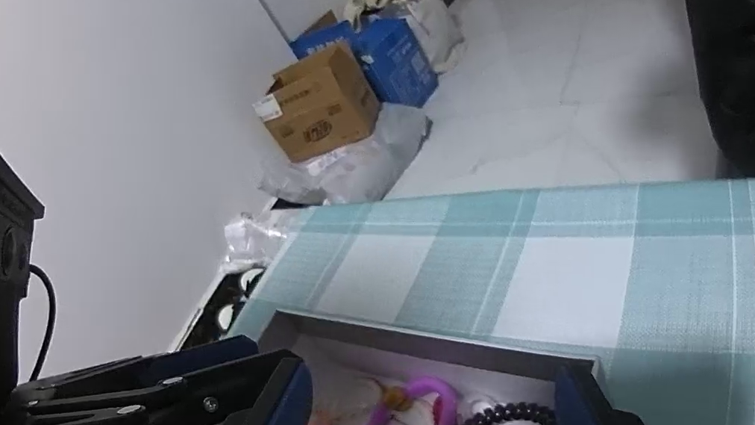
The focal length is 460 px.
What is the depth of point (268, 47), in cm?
120.9
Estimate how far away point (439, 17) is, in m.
1.466
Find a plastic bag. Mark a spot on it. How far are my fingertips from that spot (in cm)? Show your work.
Where the fingertips would meet: at (439, 373), depth ≈ 12.9 cm
Plastic bag: at (359, 171), depth ≈ 110.0 cm
Ahead = object depth − fingertip depth = 110.0 − 12.9 = 97.1 cm
Right of the fingertips ≈ -18.7 cm
Down from the fingertips ≈ -21.8 cm
Distance = √(ahead² + right² + down²) = √(97.1² + (-18.7)² + (-21.8)²) = 101.3 cm
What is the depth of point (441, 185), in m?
1.110
